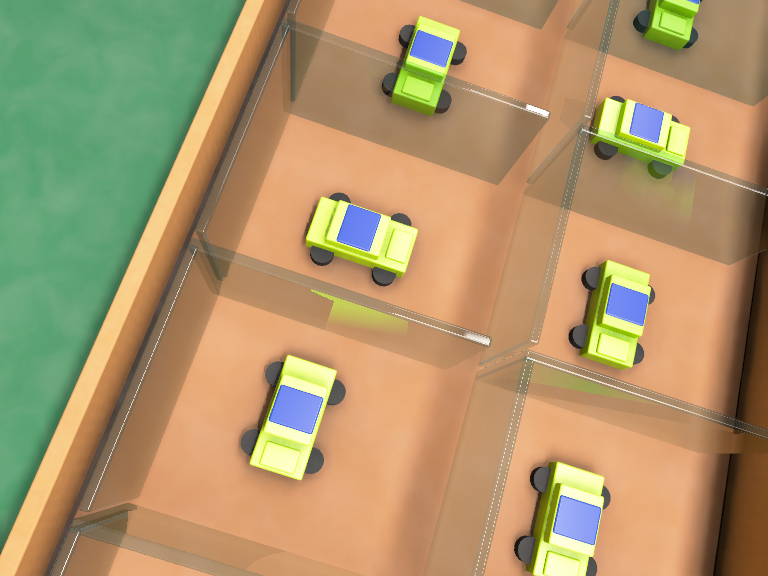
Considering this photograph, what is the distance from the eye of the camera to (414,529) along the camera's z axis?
0.54m

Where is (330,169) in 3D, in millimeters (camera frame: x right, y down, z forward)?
(-52, -114, 613)

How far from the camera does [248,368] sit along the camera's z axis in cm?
55.6

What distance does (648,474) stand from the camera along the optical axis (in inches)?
22.89

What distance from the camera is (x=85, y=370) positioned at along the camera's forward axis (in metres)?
0.48

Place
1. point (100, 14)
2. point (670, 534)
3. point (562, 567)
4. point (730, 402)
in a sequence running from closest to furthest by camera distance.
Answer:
point (562, 567)
point (670, 534)
point (730, 402)
point (100, 14)

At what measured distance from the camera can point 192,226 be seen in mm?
589

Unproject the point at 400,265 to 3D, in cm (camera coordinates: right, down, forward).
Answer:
(1.5, -2.0, 57.8)

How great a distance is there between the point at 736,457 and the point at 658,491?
0.284 ft

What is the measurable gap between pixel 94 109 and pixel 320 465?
1.416 feet

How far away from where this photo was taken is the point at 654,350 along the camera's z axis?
0.61 meters

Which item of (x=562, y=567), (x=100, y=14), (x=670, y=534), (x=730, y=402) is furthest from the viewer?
(x=100, y=14)

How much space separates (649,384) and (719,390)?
72mm

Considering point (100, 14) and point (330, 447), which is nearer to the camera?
point (330, 447)

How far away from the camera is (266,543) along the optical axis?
1.715ft

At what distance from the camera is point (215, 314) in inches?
22.19

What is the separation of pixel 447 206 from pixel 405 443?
22.9 cm

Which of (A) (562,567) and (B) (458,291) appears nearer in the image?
(A) (562,567)

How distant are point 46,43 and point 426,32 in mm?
398

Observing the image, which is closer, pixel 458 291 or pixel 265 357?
pixel 265 357

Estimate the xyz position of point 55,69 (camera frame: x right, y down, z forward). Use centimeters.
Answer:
(-34.2, -22.7, 66.2)

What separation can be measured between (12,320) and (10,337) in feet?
0.05

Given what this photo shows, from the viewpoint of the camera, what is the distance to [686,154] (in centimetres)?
67.3
